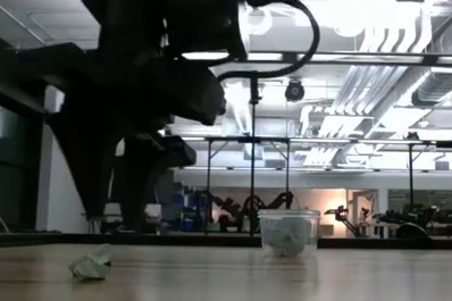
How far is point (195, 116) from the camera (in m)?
0.324
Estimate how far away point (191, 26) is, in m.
0.318
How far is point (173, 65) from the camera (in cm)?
29.4
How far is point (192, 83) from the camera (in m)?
0.286
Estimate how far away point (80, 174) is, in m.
0.273
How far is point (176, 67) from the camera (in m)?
0.293
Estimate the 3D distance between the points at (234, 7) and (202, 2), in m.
0.027
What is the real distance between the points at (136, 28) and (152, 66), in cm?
4.5
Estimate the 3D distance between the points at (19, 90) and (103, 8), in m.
0.123
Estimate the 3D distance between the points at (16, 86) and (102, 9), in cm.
12.4
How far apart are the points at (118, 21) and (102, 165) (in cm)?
13.3
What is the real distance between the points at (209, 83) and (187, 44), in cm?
6.2
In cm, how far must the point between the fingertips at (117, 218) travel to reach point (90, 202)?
3.1
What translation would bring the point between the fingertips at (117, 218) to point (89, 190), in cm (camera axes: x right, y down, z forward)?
-1.0, -2.3, -2.6
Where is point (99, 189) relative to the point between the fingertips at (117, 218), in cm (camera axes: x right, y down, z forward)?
-0.2, -2.3, -2.8
